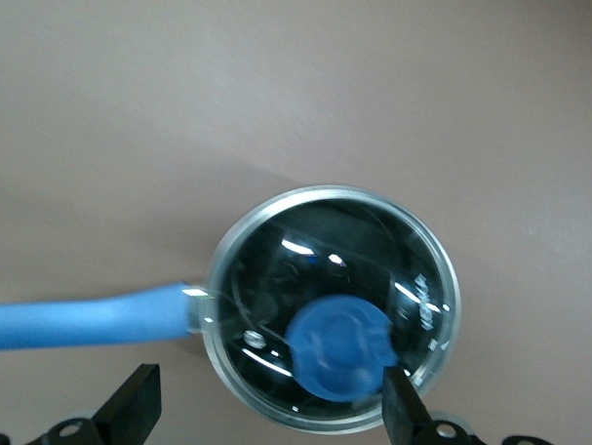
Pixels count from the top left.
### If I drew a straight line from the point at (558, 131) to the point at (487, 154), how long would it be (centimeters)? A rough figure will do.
7

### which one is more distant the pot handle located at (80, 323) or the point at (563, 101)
point at (563, 101)

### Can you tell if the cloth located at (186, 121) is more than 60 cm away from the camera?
not visible

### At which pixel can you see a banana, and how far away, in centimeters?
not in view

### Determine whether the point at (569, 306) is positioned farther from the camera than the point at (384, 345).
yes

